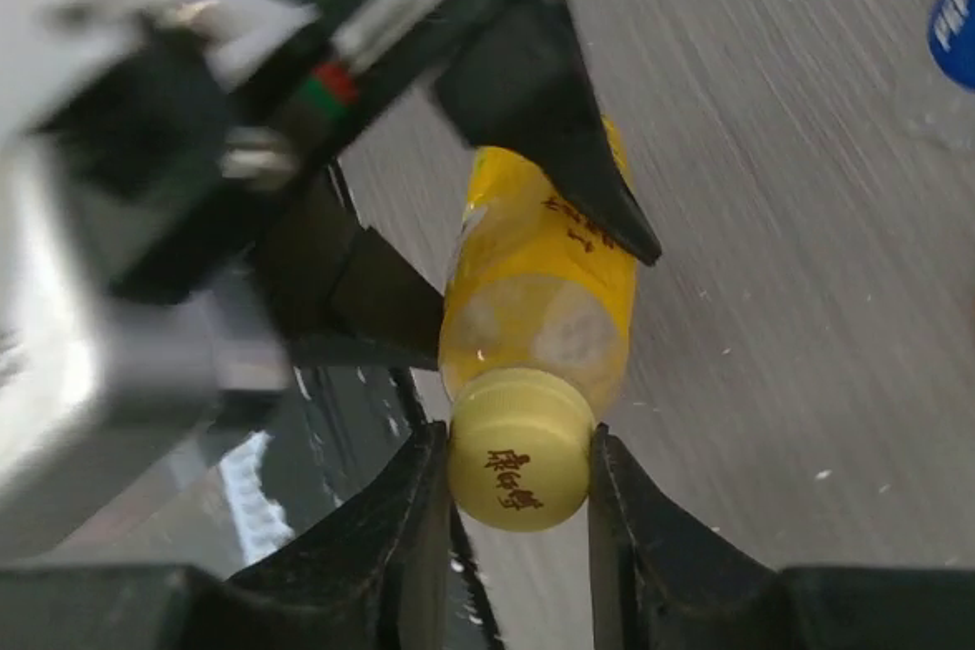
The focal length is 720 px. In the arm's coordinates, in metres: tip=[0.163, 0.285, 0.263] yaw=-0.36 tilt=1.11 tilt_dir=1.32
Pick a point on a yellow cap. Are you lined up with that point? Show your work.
Yellow cap: pixel (521, 413)
Going straight down, the gripper lands at: (522, 442)
Offset right in the picture ≈ 0.004 m
Offset up in the picture ≈ 0.004 m
Picture right, in the arm's axes = (cos(yaw), sin(yaw)) = (cos(-0.36), sin(-0.36)) = (0.936, -0.352)
Picture up, in the arm's axes = (-sin(yaw), cos(yaw)) = (0.352, 0.936)
Move = offset right · picture right + offset up · picture up = 0.004 · (0.936, -0.352) + 0.004 · (0.352, 0.936) = (0.005, 0.002) m
Goal = tip + move = (0.163, 0.285) + (0.005, 0.002) = (0.168, 0.287) m
Distance to move = √(0.005² + 0.002²) = 0.005 m
Lined up (within 0.02 m)? 0.005 < 0.02, so yes
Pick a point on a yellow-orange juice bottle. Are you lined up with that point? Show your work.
Yellow-orange juice bottle: pixel (541, 292)
Going straight down, the gripper lands at: (522, 442)
Offset right in the picture ≈ 0.001 m
Offset up in the picture ≈ 0.036 m
Picture right, in the arm's axes = (cos(yaw), sin(yaw)) = (cos(-0.36), sin(-0.36)) = (0.936, -0.352)
Picture up, in the arm's axes = (-sin(yaw), cos(yaw)) = (0.352, 0.936)
Move = offset right · picture right + offset up · picture up = 0.001 · (0.936, -0.352) + 0.036 · (0.352, 0.936) = (0.014, 0.033) m
Goal = tip + move = (0.163, 0.285) + (0.014, 0.033) = (0.177, 0.318) m
Distance to move = √(0.014² + 0.033²) = 0.036 m
Lined up (within 0.02 m)? 0.036 ≥ 0.02, so no
